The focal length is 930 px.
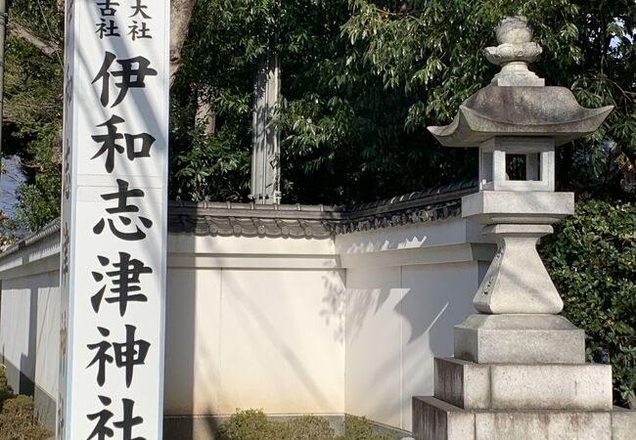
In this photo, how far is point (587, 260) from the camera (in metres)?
7.68

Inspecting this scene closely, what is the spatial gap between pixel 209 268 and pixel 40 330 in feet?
16.0

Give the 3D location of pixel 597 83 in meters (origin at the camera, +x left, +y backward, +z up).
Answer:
(-2.62, -8.71, 1.28)

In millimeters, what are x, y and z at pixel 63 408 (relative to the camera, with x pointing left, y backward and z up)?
(1983, -7230, -1465)

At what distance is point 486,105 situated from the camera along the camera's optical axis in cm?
665

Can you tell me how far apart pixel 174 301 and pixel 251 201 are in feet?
10.7

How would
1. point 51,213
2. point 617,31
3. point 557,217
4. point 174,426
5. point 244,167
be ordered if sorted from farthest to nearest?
point 51,213, point 244,167, point 174,426, point 617,31, point 557,217

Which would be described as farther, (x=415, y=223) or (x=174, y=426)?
(x=174, y=426)

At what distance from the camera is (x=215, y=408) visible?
11.5 m

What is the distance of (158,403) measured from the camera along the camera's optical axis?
23.8 ft

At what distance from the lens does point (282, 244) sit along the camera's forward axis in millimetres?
11680

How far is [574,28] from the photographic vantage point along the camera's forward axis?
27.3ft

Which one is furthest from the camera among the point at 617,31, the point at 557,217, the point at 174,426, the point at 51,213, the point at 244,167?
the point at 51,213

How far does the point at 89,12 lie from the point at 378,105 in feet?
19.5

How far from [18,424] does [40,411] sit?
3.38ft

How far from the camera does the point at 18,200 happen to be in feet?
81.5

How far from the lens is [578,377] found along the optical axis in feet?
21.4

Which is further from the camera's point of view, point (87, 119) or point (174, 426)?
point (174, 426)

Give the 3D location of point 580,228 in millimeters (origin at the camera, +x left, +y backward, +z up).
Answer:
(-2184, -7727, -69)

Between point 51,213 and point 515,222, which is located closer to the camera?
point 515,222

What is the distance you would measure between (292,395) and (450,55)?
15.8 feet

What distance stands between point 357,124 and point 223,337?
345 centimetres

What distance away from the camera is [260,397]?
38.3 ft
